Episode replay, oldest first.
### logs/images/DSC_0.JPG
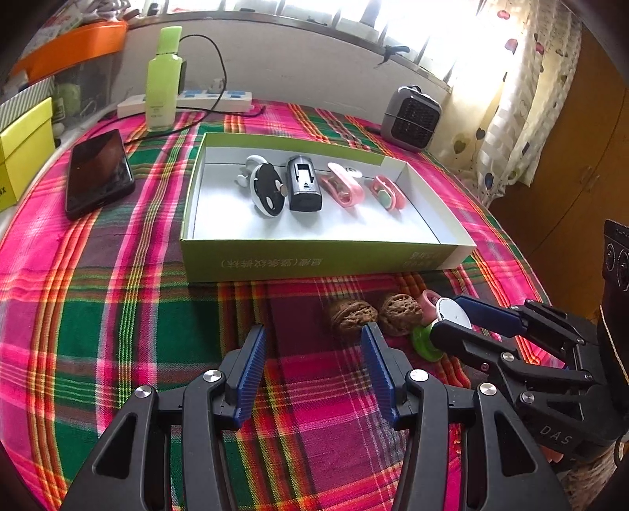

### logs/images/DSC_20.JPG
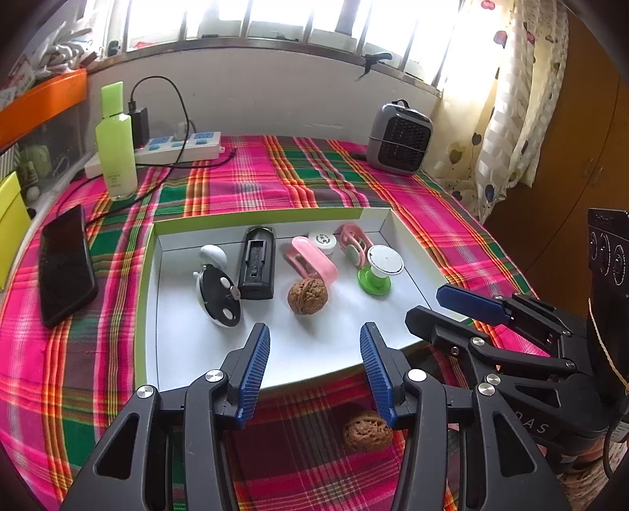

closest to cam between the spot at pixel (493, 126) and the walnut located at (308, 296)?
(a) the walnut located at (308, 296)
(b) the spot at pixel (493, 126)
(a) the walnut located at (308, 296)
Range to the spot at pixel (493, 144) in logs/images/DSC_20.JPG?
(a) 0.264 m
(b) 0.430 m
(b) 0.430 m
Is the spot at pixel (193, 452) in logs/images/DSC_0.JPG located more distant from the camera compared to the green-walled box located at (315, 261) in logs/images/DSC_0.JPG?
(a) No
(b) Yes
(a) No
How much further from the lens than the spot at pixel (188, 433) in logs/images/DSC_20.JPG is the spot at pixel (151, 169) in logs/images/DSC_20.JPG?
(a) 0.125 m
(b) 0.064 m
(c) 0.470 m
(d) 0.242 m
(d) 0.242 m
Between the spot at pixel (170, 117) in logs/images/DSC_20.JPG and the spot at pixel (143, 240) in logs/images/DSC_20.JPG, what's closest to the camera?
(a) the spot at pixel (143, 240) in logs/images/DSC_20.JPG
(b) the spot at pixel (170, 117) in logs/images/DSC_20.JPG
(a) the spot at pixel (143, 240) in logs/images/DSC_20.JPG
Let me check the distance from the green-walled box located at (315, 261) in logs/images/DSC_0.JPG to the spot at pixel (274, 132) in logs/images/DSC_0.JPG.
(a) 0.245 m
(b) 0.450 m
(a) 0.245 m
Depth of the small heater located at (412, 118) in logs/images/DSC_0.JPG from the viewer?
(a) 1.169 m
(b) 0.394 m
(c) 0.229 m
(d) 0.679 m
(b) 0.394 m
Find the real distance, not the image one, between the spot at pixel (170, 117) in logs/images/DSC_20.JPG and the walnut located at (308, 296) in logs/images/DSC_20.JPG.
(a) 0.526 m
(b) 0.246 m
(a) 0.526 m
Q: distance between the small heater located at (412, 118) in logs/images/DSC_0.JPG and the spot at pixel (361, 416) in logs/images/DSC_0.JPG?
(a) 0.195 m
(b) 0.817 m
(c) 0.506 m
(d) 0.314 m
(c) 0.506 m
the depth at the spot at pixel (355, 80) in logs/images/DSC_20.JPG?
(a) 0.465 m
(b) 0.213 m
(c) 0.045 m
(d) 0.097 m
(a) 0.465 m
